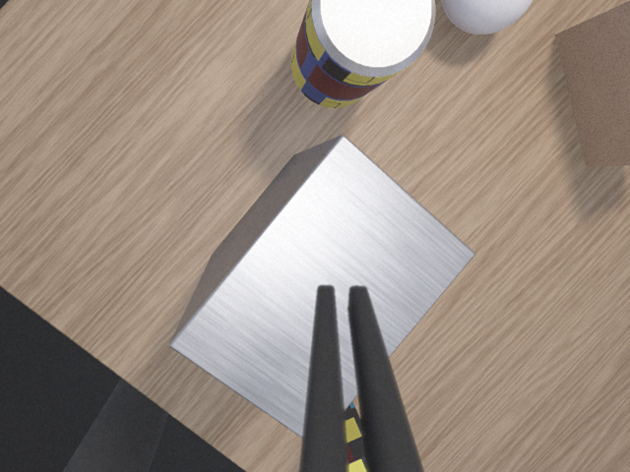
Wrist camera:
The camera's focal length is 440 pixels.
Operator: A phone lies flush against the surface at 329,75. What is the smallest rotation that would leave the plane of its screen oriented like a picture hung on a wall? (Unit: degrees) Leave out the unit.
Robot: 0
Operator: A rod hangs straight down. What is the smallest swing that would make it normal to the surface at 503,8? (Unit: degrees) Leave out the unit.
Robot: 49
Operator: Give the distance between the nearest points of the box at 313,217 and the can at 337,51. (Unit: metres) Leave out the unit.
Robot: 0.04
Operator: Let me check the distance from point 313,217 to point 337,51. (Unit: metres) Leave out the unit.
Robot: 0.11
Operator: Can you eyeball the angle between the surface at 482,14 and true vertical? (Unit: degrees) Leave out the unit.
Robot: 28
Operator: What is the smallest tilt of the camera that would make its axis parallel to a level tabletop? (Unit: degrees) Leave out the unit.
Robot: 78
